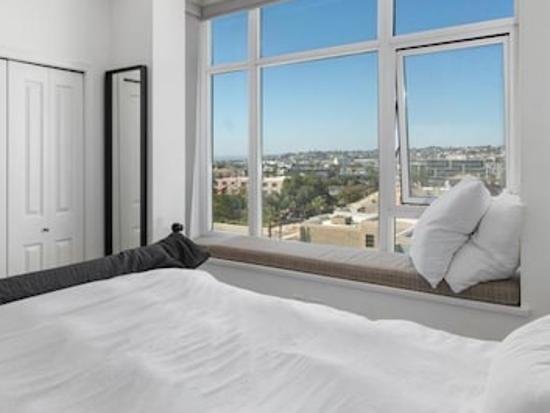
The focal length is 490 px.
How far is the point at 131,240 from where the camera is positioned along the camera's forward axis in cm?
338

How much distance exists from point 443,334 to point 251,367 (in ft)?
2.18

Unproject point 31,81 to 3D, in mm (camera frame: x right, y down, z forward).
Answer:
(-1560, -797, 2873)

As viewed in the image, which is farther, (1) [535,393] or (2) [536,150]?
(2) [536,150]

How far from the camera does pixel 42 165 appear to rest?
299cm

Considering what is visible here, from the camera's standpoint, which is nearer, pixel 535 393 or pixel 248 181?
pixel 535 393

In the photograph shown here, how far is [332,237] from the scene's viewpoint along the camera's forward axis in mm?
3587

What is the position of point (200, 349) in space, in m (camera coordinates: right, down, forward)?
(-0.22, 0.41, 1.43)

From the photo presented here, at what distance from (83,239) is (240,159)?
53.7 inches

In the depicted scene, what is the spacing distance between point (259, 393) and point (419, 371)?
437 mm

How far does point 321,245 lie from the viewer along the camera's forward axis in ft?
11.6

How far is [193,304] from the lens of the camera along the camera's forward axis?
183cm

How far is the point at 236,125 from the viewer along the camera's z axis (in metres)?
3.89

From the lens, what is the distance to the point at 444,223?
8.41 ft

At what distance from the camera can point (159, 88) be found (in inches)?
129

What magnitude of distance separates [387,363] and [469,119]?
2.14 meters

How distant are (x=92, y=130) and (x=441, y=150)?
7.69 ft

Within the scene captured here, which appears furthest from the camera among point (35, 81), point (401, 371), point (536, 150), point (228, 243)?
point (228, 243)

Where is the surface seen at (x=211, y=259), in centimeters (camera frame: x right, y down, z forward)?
(-46, 37, 341)

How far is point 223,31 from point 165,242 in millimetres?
2178

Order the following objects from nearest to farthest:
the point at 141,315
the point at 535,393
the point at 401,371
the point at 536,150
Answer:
the point at 535,393, the point at 401,371, the point at 141,315, the point at 536,150

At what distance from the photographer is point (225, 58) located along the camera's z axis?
3.88 meters

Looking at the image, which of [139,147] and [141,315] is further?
[139,147]
